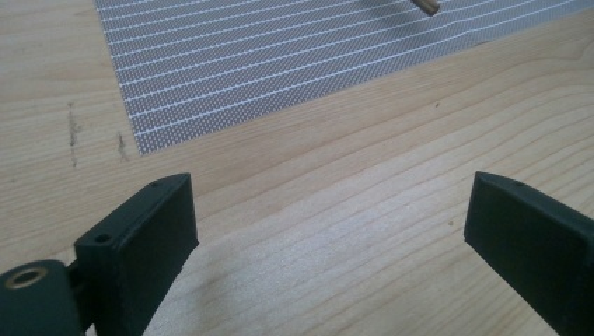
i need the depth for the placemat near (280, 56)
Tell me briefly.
About 187 mm.

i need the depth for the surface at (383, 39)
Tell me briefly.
About 202 mm.

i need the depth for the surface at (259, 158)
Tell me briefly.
About 149 mm.

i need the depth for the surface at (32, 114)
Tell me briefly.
About 154 mm.

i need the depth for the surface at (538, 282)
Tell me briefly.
About 71 mm.

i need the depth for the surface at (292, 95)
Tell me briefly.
About 171 mm.

